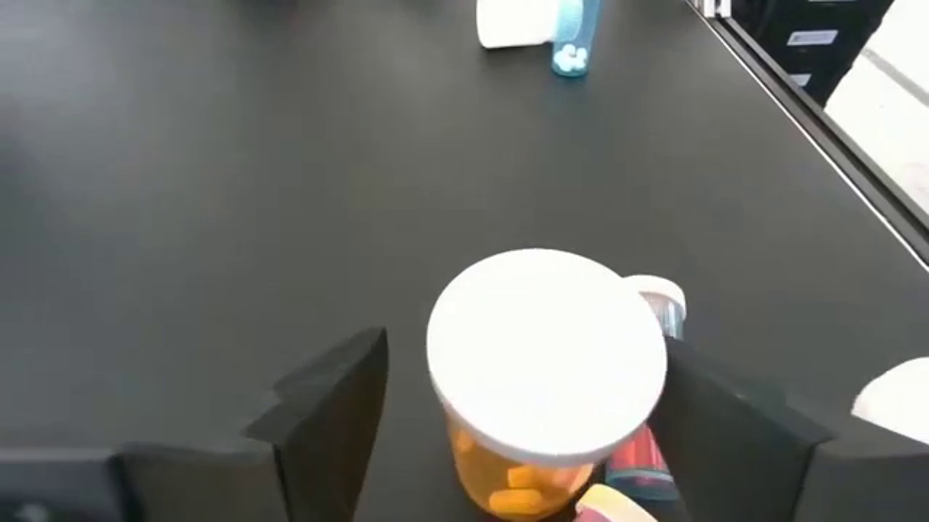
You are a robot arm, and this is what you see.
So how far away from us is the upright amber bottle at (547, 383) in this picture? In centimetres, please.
8.2 centimetres
